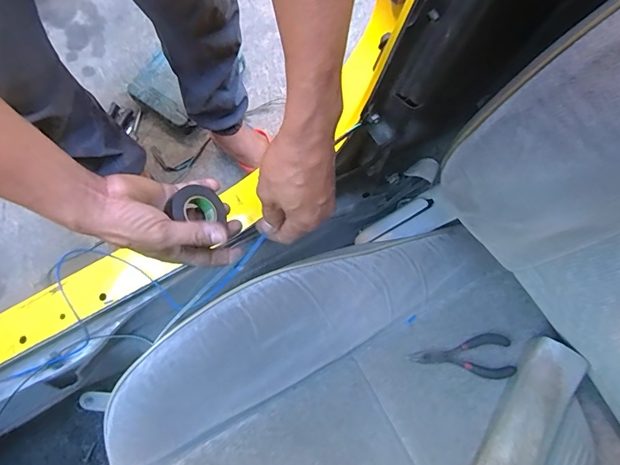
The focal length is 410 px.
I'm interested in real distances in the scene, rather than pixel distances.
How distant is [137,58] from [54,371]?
2.495ft

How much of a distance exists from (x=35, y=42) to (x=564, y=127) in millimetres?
573

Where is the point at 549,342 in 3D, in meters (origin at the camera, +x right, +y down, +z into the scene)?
(0.258, 0.119, 0.440)

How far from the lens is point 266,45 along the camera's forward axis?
1.017 metres

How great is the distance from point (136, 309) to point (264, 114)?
1.901 ft

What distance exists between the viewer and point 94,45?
100.9cm

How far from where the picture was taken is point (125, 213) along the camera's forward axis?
0.371 metres

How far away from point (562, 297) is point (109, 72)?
1.047 m

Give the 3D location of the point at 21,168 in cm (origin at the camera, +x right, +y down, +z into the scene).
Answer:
(-22.7, -5.0, 32.2)

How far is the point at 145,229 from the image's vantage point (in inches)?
14.70

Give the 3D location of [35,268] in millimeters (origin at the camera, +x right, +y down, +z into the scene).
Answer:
(-594, 77, 887)

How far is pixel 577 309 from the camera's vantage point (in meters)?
0.387

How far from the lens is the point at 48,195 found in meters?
0.339

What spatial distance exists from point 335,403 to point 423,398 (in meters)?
0.095

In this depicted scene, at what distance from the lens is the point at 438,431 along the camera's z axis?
0.422 metres

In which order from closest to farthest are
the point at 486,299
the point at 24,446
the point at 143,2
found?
the point at 486,299, the point at 143,2, the point at 24,446

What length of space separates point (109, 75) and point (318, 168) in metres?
0.867

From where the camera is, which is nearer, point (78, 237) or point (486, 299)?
point (486, 299)

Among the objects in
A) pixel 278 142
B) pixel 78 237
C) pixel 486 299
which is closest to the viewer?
pixel 278 142

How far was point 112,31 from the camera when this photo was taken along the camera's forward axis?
1.018 m

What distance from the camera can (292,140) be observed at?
341 mm

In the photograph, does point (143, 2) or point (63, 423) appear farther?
point (63, 423)
